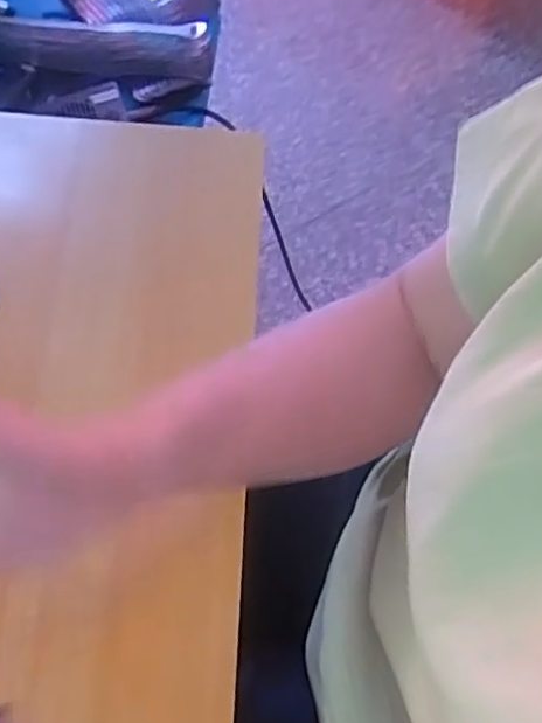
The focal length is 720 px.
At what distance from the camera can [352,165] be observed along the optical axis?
1435 millimetres

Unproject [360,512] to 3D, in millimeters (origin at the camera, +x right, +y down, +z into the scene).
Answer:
(55, 94, 439)

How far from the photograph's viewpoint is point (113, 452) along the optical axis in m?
0.271

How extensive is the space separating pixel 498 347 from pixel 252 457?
123 mm

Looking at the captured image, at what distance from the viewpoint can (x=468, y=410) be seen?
262 millimetres

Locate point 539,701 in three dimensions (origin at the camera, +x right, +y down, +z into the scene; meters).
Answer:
(0.079, 0.100, 0.206)

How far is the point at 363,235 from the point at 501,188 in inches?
39.50

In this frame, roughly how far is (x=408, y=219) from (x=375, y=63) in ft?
1.839

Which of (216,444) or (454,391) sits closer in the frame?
(454,391)

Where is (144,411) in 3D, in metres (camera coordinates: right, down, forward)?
(-0.054, 0.022, 0.302)

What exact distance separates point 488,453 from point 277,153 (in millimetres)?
1220

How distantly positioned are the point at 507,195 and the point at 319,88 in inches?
55.10

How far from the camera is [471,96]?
1.824m

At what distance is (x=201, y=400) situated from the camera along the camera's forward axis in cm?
32.2

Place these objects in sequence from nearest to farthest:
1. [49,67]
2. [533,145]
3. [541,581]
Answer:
[541,581]
[533,145]
[49,67]

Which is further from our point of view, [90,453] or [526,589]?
[90,453]

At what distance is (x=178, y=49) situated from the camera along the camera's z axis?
0.741m

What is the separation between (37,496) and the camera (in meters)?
0.223

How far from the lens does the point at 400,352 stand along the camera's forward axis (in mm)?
383

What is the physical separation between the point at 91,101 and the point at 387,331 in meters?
0.417

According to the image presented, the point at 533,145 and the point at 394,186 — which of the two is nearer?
the point at 533,145

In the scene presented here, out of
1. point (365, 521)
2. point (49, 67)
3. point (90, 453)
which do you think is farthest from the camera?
point (49, 67)

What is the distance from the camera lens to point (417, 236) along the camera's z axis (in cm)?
133.7
